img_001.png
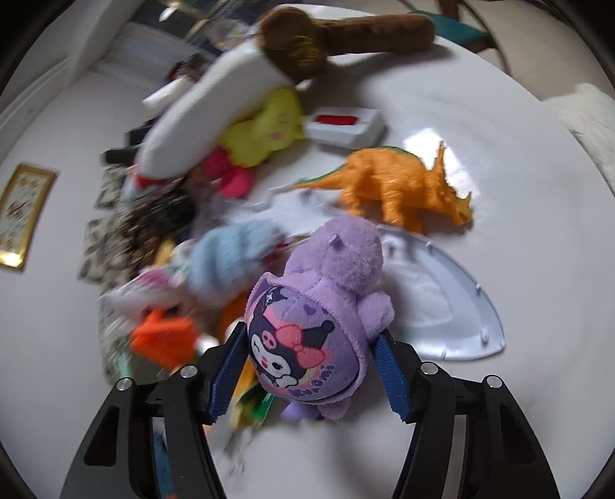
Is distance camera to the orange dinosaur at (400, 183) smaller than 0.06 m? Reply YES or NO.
NO
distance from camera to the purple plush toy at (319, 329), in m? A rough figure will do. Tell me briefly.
0.10 m or so.
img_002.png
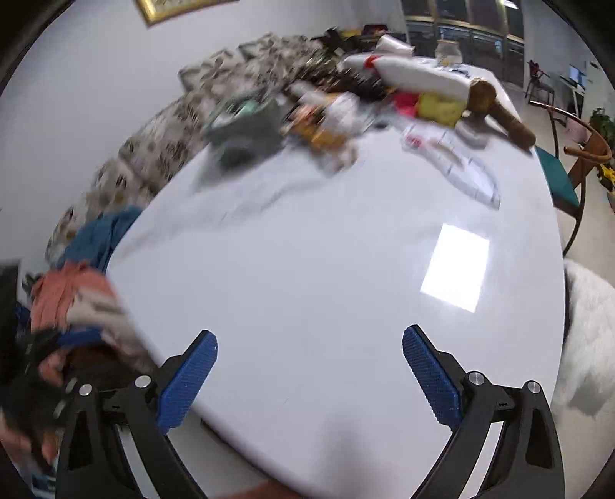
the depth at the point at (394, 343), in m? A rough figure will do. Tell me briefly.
0.21 m or so.
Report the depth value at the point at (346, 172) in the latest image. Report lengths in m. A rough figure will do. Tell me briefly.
The point at (346, 172) in the latest image sits about 0.35 m away.
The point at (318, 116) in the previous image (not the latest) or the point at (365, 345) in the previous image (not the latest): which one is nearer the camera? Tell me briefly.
The point at (365, 345) in the previous image (not the latest).
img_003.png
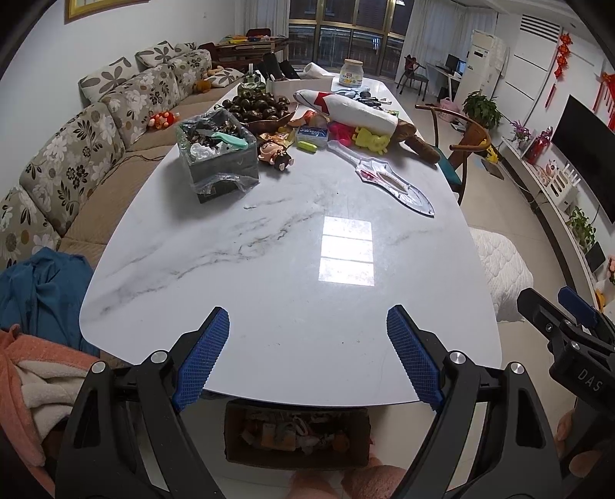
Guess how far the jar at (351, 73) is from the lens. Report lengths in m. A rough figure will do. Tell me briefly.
Somewhere near 0.87 m.
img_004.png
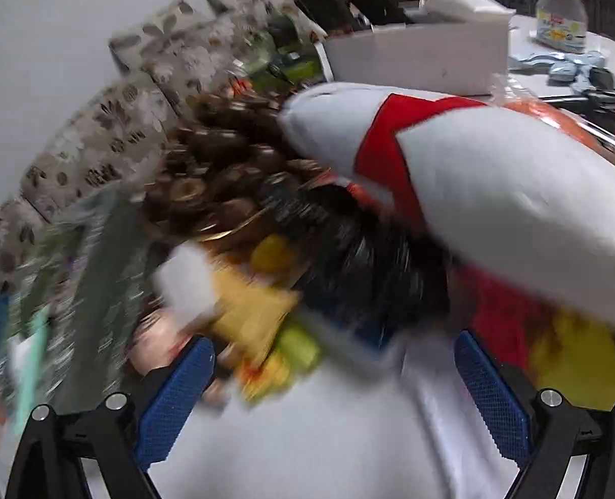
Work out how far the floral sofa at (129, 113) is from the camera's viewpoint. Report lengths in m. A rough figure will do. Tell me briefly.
It's about 1.11 m away.
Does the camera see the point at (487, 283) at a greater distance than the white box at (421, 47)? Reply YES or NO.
NO
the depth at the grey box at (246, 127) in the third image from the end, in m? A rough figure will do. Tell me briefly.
I'd estimate 0.35 m.
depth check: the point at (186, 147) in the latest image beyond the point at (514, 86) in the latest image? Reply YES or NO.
YES
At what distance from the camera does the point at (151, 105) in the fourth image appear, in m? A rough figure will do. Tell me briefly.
1.18 m or so.
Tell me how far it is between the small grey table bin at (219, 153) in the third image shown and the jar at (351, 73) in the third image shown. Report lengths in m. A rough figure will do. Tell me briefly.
approx 0.91 m
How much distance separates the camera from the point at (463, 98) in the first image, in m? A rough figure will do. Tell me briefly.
That's 0.14 m.
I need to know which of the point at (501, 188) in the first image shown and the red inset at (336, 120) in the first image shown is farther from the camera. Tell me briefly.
The more distant is the red inset at (336, 120) in the first image shown.
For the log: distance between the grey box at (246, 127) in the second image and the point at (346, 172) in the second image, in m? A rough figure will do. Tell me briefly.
Somewhere around 0.19 m.
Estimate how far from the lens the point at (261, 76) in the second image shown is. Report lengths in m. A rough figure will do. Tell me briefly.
1.49 m from the camera.
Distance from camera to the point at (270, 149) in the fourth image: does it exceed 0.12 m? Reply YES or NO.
YES
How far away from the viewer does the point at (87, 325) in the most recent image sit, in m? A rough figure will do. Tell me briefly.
Approximately 0.19 m.
